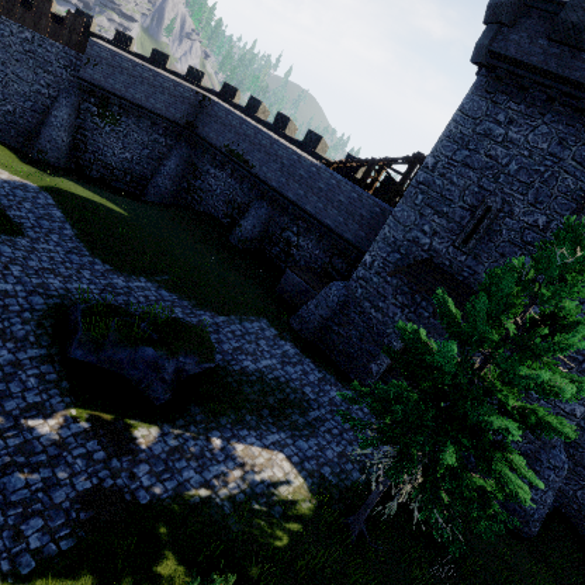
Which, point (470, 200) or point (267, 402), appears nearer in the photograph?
point (267, 402)

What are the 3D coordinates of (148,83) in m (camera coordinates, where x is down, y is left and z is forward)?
(-14.07, 9.75, 28.41)

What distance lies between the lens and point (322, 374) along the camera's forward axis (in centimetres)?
2007

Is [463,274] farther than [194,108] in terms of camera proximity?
No

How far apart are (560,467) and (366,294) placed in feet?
30.9

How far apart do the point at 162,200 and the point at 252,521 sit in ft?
79.3

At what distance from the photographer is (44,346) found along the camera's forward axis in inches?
510

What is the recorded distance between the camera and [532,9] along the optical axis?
1601cm

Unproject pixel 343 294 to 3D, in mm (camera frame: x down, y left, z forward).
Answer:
(17, -2304, 21541)

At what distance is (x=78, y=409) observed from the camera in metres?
12.0

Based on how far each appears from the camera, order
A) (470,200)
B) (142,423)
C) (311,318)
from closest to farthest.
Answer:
(142,423), (470,200), (311,318)

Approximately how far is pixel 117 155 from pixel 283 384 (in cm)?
2229

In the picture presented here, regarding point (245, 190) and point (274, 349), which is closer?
point (274, 349)

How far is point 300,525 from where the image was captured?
1295 centimetres

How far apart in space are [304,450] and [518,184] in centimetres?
1240

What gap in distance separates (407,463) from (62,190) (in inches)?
821

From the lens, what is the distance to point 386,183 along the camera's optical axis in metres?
27.6

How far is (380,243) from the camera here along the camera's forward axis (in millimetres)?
20459

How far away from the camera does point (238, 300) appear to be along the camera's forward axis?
849 inches

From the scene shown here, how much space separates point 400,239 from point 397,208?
1.37m

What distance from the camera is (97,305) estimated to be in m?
14.5

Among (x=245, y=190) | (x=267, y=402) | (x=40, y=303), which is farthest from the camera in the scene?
(x=245, y=190)

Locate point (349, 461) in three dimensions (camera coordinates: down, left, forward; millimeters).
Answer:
(5725, -1849, 16219)
